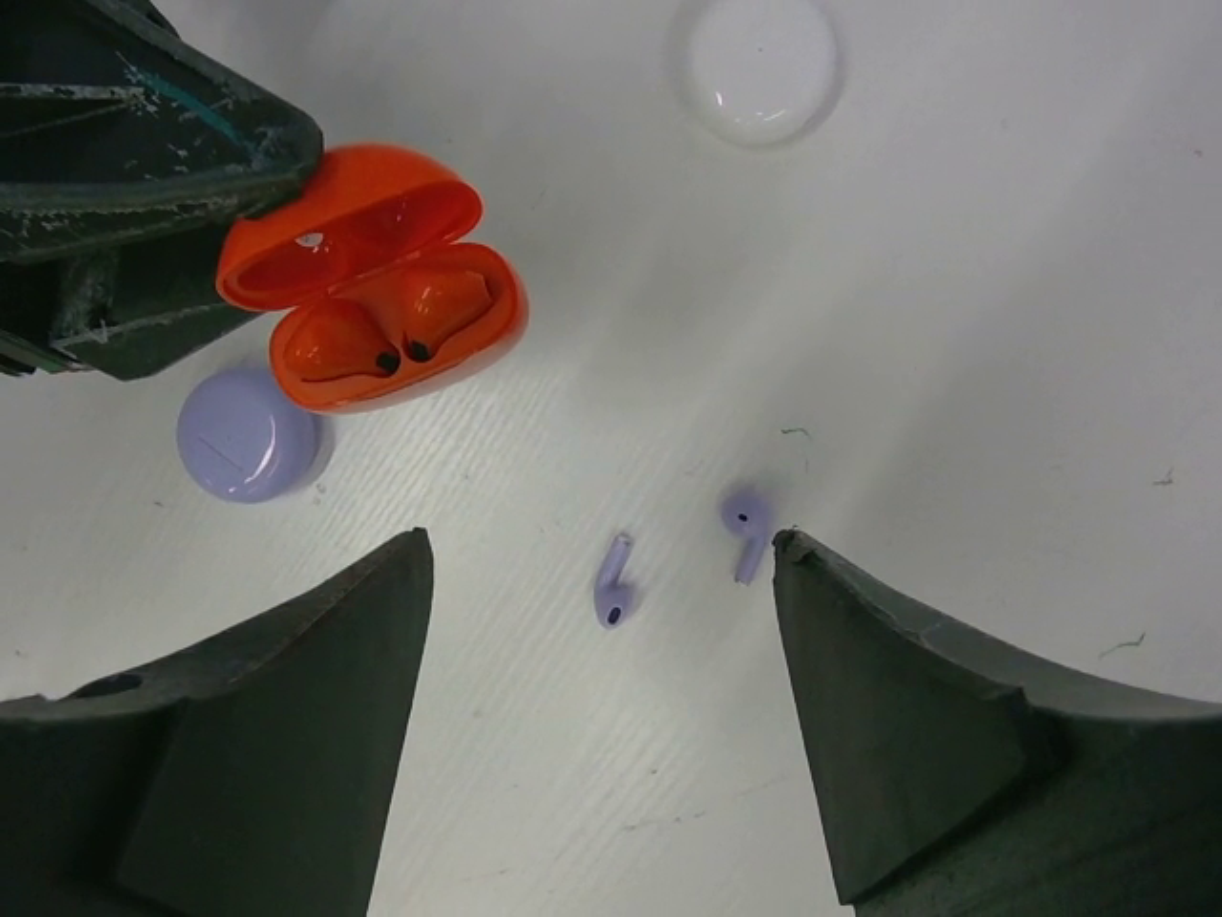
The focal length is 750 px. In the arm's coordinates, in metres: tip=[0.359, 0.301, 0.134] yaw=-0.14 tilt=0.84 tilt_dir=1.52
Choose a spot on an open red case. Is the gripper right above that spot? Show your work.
Open red case: pixel (371, 287)
Going straight down, the gripper lands at: (637, 488)
Gap right in the picture ≈ -0.040 m
Gap up in the picture ≈ 0.049 m
Picture right, in the arm's axes = (cos(yaw), sin(yaw)) = (cos(-0.14), sin(-0.14)) = (0.990, -0.140)
Picture up, in the arm's axes = (-sin(yaw), cos(yaw)) = (0.140, 0.990)
Move = gap right × picture right + gap up × picture up = -0.040 × (0.990, -0.140) + 0.049 × (0.140, 0.990) = (-0.033, 0.054) m
Target = tip + move = (0.359, 0.301) + (-0.033, 0.054) = (0.326, 0.355) m
Length of the move = √((-0.033)² + 0.054²) = 0.063 m
Lined up (within 0.02 m)? 0.063 ≥ 0.02, so no
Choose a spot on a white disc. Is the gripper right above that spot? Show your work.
White disc: pixel (762, 67)
Going straight down, the gripper lands at: (637, 488)
Gap right in the picture ≈ 0.040 m
Gap up in the picture ≈ 0.136 m
Picture right, in the arm's axes = (cos(yaw), sin(yaw)) = (cos(-0.14), sin(-0.14)) = (0.990, -0.140)
Picture up, in the arm's axes = (-sin(yaw), cos(yaw)) = (0.140, 0.990)
Move = gap right × picture right + gap up × picture up = 0.040 × (0.990, -0.140) + 0.136 × (0.140, 0.990) = (0.059, 0.129) m
Target = tip + move = (0.359, 0.301) + (0.059, 0.129) = (0.418, 0.430) m
Length of the move = √(0.059² + 0.129²) = 0.142 m
Lined up (within 0.02 m)? 0.142 ≥ 0.02, so no
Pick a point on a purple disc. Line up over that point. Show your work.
Purple disc: pixel (251, 434)
Going straight down, the gripper lands at: (637, 488)
Gap right in the picture ≈ -0.135 m
Gap up in the picture ≈ 0.019 m
Picture right, in the arm's axes = (cos(yaw), sin(yaw)) = (cos(-0.14), sin(-0.14)) = (0.990, -0.140)
Picture up, in the arm's axes = (-sin(yaw), cos(yaw)) = (0.140, 0.990)
Move = gap right × picture right + gap up × picture up = -0.135 × (0.990, -0.140) + 0.019 × (0.140, 0.990) = (-0.131, 0.038) m
Target = tip + move = (0.359, 0.301) + (-0.131, 0.038) = (0.228, 0.339) m
Length of the move = √((-0.131)² + 0.038²) = 0.136 m
Lined up already (within 0.02 m)? 0.136 ≥ 0.02, so no
